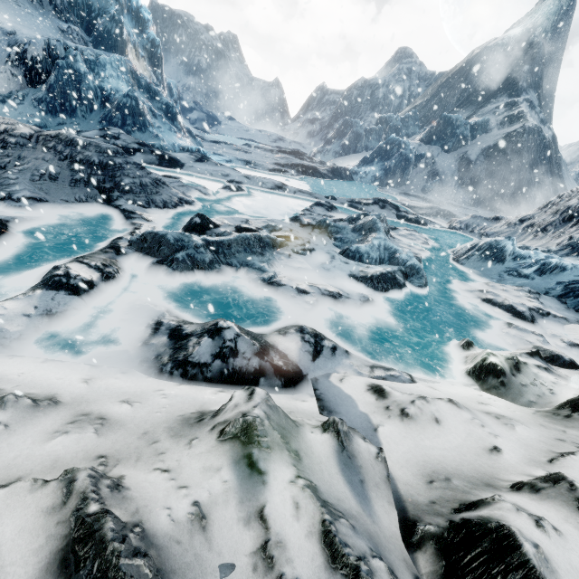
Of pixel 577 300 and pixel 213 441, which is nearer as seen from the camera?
pixel 213 441

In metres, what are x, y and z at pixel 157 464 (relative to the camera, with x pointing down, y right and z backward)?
(1.33, -1.00, -2.20)

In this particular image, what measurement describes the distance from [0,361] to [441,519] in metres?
4.96

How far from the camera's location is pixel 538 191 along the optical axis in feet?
114

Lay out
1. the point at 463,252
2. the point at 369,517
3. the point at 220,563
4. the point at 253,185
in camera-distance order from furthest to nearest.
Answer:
the point at 253,185 → the point at 463,252 → the point at 369,517 → the point at 220,563

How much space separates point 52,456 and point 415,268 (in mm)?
9026

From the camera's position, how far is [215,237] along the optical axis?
7688mm

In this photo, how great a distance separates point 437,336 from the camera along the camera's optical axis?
7.00 m

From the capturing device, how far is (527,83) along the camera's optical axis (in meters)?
43.6

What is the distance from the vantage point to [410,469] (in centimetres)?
292

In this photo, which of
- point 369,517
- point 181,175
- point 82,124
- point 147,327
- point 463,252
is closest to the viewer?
point 369,517

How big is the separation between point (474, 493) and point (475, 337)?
18.2 feet

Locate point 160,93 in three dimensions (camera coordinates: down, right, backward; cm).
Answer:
(-1584, -1042, -2341)

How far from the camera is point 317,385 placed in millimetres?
4219

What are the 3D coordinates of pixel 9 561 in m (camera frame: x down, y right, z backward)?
(1.37, -1.41, -1.46)

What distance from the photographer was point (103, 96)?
64.5 feet

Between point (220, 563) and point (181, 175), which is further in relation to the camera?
point (181, 175)

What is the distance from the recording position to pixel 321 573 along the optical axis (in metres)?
1.74

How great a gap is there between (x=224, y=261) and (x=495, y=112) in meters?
52.6

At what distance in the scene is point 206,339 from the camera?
13.2ft

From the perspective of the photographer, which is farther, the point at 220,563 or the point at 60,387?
the point at 60,387

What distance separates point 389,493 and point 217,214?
1018cm

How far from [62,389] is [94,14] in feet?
138
